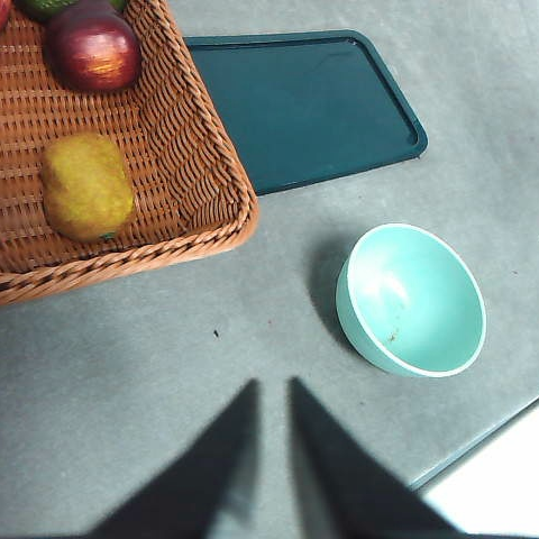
Question: Sideways distance, fingertips to the bowl at (x=410, y=303)? Round it. Tell me briefly.
Answer: Close to 5 inches right.

Question: quick one: wrist camera frame, up or down for the fingers to point at the apple at (x=91, y=49)
Tell me briefly.
Answer: Go up to aim at the apple at (x=91, y=49).

Question: Left or right of the gripper: the apple at (x=91, y=49)? Tell me briefly.
Answer: Left, I think.

Question: By how much should the gripper move forward to bring its tips level with the bowl at (x=410, y=303)? Round it. Tell me briefly.
Answer: 12 inches along the approach axis.

